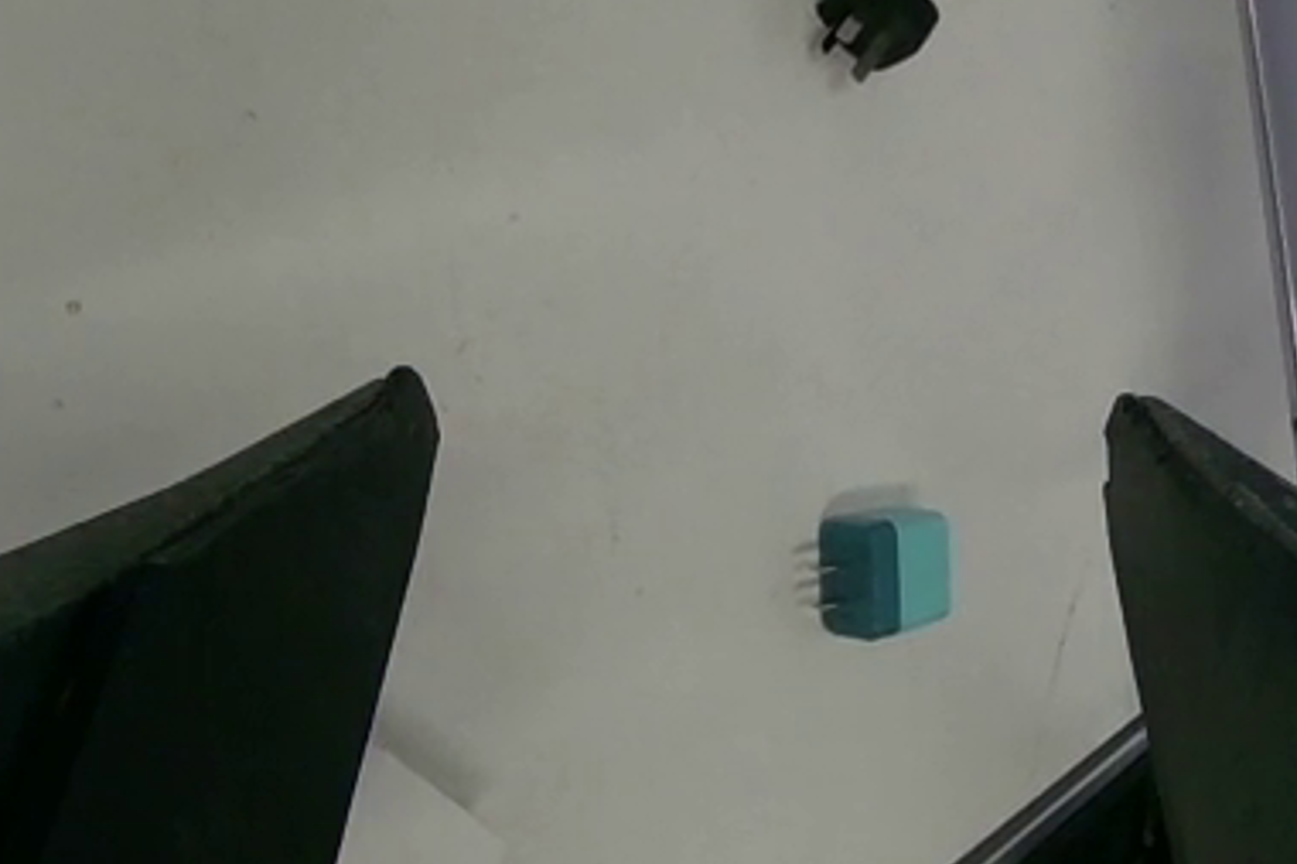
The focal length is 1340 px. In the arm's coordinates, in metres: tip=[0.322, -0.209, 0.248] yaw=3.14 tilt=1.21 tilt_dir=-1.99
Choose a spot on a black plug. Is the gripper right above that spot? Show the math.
Black plug: at (878, 18)
Where the gripper would land: (78, 427)
Error right in the image ≈ 0.242 m
Error up in the image ≈ 0.150 m
Image right, in the arm's axes = (cos(yaw), sin(yaw)) = (cos(3.14), sin(3.14)) = (-1.000, 0.002)
Image up, in the arm's axes = (-sin(yaw), cos(yaw)) = (-0.002, -1.000)
Move = error right × image right + error up × image up = 0.242 × (-1.000, 0.002) + 0.150 × (-0.002, -1.000) = (-0.242, -0.150) m
Goal = tip + move = (0.322, -0.209) + (-0.242, -0.150) = (0.080, -0.359) m
Distance to move = √((-0.242)² + (-0.150)²) = 0.285 m
Lined up (within 0.02 m)? 0.285 ≥ 0.02, so no
